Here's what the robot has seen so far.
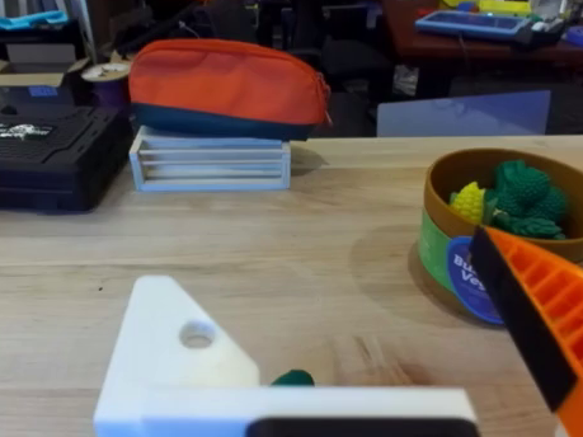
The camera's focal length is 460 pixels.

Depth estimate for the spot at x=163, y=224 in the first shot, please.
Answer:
49.5 centimetres
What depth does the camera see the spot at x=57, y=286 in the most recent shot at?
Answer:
41.1 centimetres
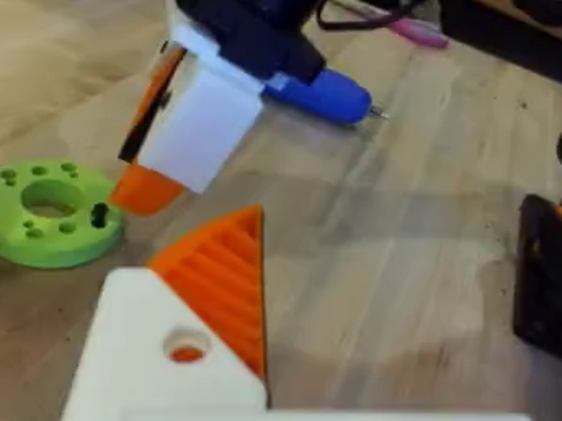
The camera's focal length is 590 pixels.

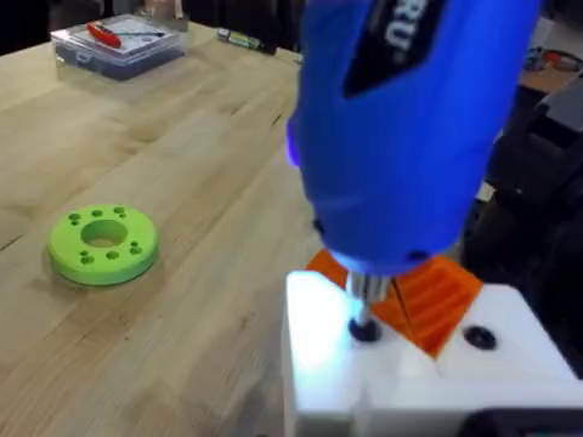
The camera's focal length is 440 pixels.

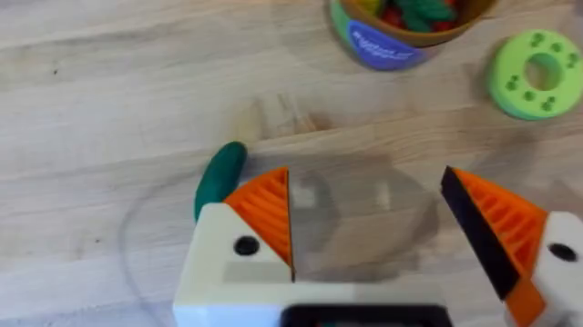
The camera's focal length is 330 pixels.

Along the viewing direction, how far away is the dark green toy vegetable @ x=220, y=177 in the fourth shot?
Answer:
30.3 centimetres
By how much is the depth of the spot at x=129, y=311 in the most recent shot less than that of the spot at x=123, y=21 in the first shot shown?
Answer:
319.7 centimetres
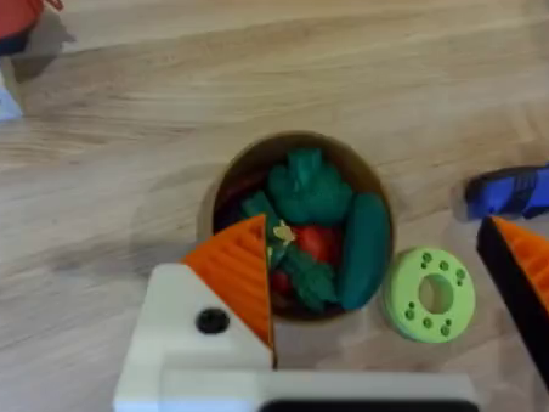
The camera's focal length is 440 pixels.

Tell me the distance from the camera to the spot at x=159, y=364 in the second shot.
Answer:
10.4 centimetres
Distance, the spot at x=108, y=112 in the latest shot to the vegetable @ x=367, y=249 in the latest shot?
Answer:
24.9 centimetres
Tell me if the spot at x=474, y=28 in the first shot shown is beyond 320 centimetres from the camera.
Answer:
nope
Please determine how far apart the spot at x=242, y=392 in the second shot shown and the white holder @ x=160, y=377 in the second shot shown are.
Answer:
1.4 centimetres
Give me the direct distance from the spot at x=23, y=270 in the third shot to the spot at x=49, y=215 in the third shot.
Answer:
7.2 centimetres
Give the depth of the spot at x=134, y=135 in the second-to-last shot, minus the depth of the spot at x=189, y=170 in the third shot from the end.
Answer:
-17.4 centimetres
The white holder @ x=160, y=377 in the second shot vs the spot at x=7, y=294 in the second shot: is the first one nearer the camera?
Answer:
yep
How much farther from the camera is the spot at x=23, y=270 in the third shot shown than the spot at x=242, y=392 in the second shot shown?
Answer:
24.7 centimetres
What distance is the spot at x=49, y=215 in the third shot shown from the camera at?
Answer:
40.3 centimetres
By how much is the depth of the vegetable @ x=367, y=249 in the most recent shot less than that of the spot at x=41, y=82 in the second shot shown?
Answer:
19.9 centimetres
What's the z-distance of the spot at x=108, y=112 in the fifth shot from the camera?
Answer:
38.5 centimetres
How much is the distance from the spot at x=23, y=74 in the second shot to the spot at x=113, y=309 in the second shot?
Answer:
45.8 centimetres
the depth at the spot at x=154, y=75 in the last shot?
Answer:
40.2 centimetres
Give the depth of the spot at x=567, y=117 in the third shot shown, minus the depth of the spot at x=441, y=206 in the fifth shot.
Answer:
-6.0 centimetres
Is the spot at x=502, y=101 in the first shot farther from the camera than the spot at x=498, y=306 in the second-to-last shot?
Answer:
yep
